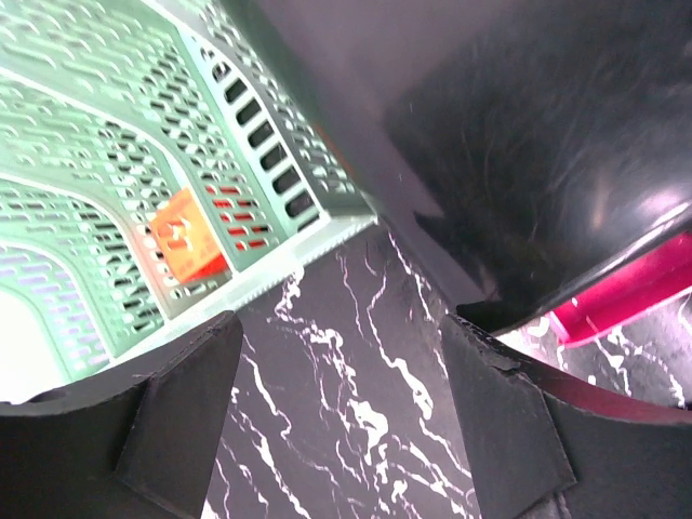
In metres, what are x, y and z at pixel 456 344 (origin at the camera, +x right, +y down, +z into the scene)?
(0.033, 0.025, 0.128)

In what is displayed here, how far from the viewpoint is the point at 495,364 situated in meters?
0.095

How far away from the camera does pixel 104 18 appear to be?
0.303 metres

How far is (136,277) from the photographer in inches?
16.48

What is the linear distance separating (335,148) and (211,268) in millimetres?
225

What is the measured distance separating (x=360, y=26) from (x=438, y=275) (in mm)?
86

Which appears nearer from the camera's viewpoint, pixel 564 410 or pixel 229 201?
pixel 564 410

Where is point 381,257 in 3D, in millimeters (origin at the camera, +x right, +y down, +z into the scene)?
(27, -4, 338)

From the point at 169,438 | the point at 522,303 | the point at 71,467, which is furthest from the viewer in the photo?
the point at 522,303

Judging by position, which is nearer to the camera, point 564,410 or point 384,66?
point 564,410

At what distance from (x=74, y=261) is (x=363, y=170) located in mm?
336

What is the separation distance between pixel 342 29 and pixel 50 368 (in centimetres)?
44.4

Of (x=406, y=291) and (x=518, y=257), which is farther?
(x=406, y=291)

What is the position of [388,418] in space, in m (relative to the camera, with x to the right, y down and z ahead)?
(0.035, 0.131, 0.355)

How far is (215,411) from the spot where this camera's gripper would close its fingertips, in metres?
0.052

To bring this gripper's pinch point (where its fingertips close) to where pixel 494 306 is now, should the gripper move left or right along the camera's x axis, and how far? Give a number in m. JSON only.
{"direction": "right", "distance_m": 0.050}

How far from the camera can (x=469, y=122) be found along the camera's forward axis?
12.5 cm

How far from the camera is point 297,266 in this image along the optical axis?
365 mm

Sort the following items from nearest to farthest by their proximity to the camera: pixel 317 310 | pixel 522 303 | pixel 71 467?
1. pixel 71 467
2. pixel 522 303
3. pixel 317 310

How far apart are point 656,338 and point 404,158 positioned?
23.6cm

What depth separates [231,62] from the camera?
253 mm

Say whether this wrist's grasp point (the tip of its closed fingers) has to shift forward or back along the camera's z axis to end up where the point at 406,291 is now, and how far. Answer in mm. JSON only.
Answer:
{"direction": "forward", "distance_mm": 184}

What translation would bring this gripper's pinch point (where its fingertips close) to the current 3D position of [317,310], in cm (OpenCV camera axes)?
(-2.5, 2.2, 22.0)

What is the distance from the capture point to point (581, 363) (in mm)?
288

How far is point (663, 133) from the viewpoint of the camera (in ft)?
0.347

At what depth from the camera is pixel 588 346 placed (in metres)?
0.285

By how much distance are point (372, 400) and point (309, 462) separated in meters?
0.098
